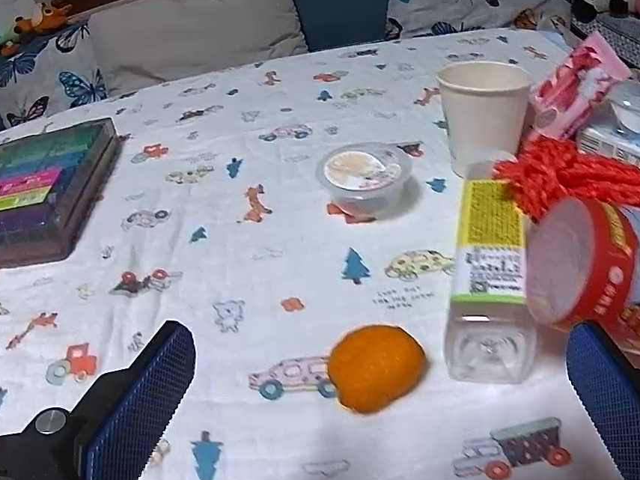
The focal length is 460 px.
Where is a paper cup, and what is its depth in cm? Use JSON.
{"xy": [483, 96], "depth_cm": 31.8}
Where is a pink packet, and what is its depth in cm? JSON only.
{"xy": [575, 89], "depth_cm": 33.7}
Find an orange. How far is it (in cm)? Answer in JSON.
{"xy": [376, 363], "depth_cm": 21.3}
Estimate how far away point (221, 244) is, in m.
0.33
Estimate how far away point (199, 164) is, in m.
0.43
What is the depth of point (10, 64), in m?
1.07
